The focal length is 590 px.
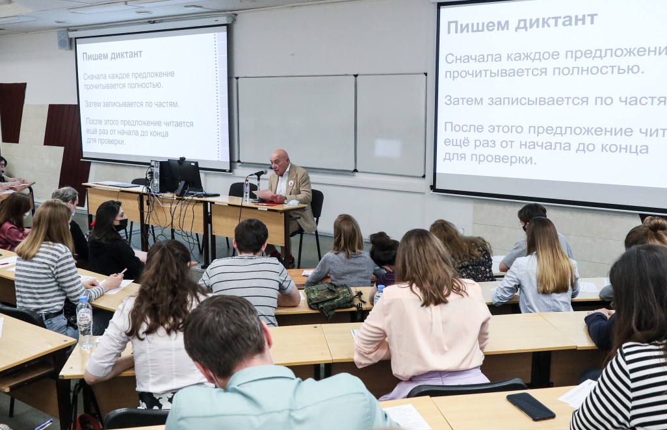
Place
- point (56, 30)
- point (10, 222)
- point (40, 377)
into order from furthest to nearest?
point (56, 30) > point (10, 222) > point (40, 377)

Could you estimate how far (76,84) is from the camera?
1040cm

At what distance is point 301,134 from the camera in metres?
7.94

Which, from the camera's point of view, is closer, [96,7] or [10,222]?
[10,222]

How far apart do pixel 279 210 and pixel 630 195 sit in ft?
11.3

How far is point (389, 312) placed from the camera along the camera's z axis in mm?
2568

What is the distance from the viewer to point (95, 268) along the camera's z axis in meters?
4.48

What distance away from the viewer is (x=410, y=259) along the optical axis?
258 centimetres

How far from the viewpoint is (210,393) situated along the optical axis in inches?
51.6

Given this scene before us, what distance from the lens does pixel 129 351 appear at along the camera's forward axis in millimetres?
2803

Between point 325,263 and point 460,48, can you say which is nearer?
point 325,263

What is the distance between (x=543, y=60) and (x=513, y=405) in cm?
462

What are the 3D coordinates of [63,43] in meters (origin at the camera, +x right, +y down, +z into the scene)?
(-4.81, -3.06, 10.25)

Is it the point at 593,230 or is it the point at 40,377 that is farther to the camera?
the point at 593,230

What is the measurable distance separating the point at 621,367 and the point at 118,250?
3574mm

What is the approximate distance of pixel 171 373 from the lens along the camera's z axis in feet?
8.31

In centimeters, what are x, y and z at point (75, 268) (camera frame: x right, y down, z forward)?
(-166, 34, 371)

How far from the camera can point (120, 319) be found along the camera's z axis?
8.29 feet

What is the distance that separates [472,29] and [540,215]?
9.06ft

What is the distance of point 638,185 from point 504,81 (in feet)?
5.51

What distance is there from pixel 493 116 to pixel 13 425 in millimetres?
5253

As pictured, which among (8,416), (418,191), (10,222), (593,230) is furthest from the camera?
(418,191)

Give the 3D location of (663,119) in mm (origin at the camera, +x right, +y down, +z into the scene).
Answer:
(3034, -878, 5559)
